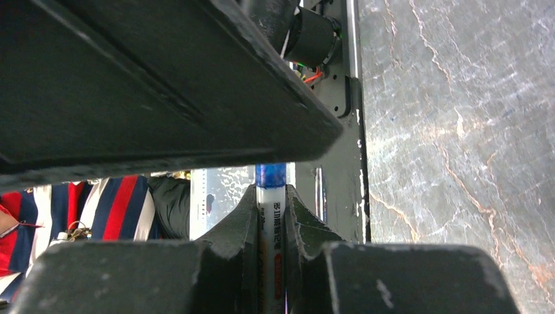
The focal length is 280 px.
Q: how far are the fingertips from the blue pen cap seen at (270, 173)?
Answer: approx. 4.3 centimeters
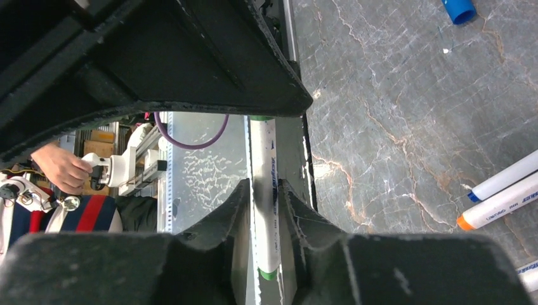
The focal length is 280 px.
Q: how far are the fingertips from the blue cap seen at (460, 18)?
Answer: approx. 20.7 centimeters
